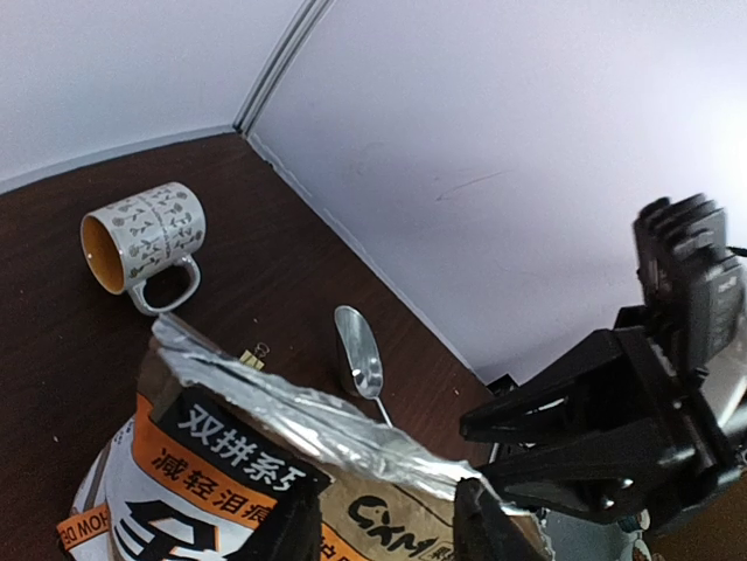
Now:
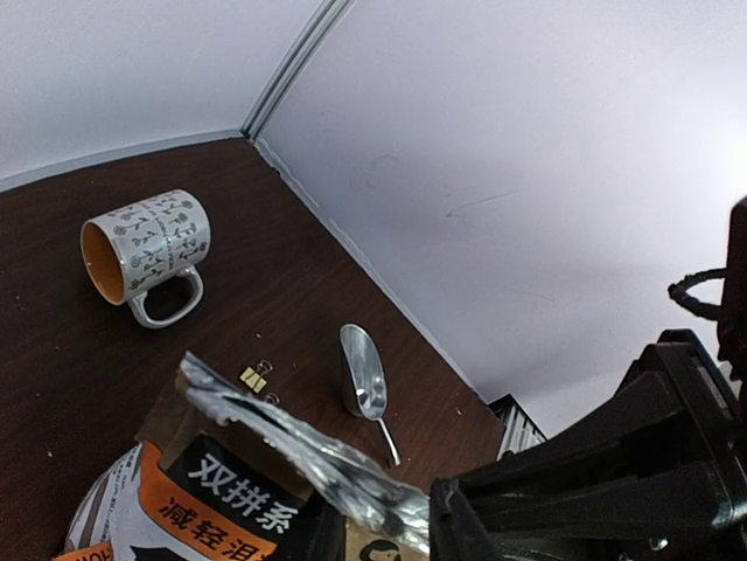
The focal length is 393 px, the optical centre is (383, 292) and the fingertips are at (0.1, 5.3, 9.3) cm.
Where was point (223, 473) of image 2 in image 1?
[211, 424]
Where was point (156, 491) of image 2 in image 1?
[149, 443]
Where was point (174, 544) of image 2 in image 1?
[167, 495]
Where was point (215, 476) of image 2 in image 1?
[203, 426]
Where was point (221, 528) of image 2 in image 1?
[211, 479]
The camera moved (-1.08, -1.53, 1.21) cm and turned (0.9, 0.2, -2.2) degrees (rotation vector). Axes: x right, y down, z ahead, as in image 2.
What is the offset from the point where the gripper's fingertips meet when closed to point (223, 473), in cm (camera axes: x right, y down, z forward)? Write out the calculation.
Match in image 1: (211, 424)
Lens distortion: too large to triangulate
Estimated depth ≈ 10.2 cm
Right of the camera ≈ -4.8 cm
Down from the camera ≈ 5.4 cm
From the fingertips = (right, down, depth) − fingertips = (-4.8, 5.4, 10.2) − (0.1, 5.3, 9.3) = (-4.9, 0.1, 0.9) cm
Between the fingers? maybe
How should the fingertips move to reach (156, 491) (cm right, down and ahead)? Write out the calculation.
Match in image 1: (149, 443)
Lens distortion: too large to triangulate
Estimated depth ≈ 10.9 cm
Right of the camera ≈ -7.9 cm
Down from the camera ≈ 6.9 cm
From the fingertips = (right, down, depth) − fingertips = (-7.9, 6.9, 10.9) − (0.1, 5.3, 9.3) = (-8.0, 1.6, 1.6) cm
Between the fingers? no
